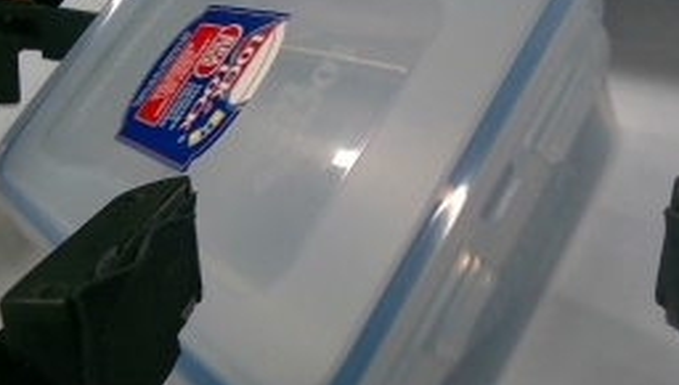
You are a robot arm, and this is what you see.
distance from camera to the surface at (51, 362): 6.6 cm
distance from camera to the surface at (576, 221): 16.1 cm
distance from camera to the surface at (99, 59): 21.5 cm
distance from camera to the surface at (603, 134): 16.9 cm
